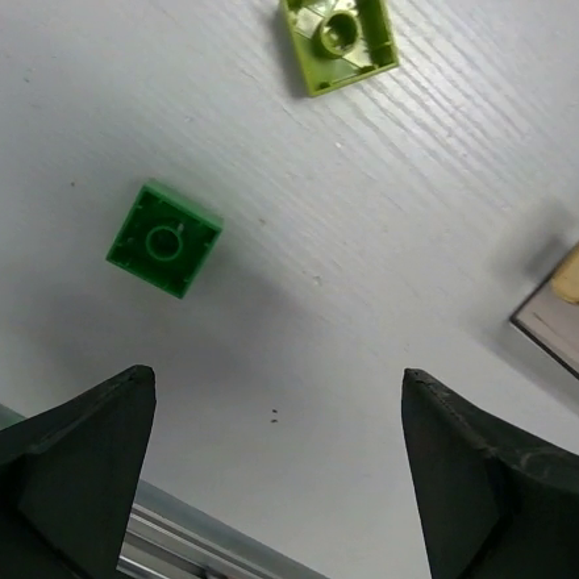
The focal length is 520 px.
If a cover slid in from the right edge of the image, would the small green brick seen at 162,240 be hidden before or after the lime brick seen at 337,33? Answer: After
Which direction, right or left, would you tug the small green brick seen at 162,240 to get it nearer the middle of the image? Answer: Right
